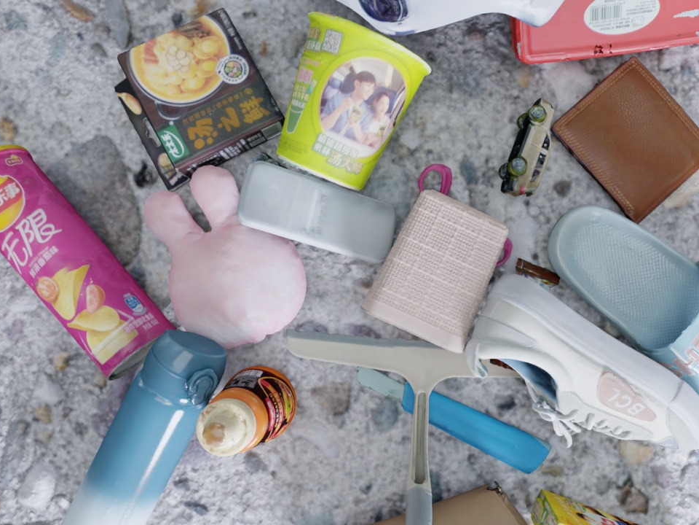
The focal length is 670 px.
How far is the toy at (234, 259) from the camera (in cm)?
58.8
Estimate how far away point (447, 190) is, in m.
0.61
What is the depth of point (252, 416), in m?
0.50
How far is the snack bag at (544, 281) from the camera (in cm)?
60.1
